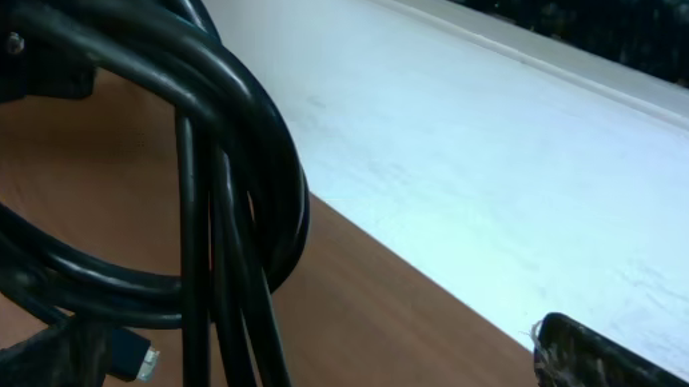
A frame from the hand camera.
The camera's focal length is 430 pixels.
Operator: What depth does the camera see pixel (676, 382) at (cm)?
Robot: Around 6.8 centimeters
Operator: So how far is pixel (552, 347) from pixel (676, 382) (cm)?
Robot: Around 2.5 centimeters
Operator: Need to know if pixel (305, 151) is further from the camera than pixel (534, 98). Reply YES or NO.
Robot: YES
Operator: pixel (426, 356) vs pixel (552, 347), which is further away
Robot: Pixel (426, 356)
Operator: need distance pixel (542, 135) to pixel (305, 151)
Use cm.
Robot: Around 41.5 centimeters
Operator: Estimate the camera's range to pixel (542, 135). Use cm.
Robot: Around 55.1 centimeters
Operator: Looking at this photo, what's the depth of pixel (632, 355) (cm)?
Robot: Around 7.6 centimeters
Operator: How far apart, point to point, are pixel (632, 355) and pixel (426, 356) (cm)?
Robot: Around 55.7 centimeters
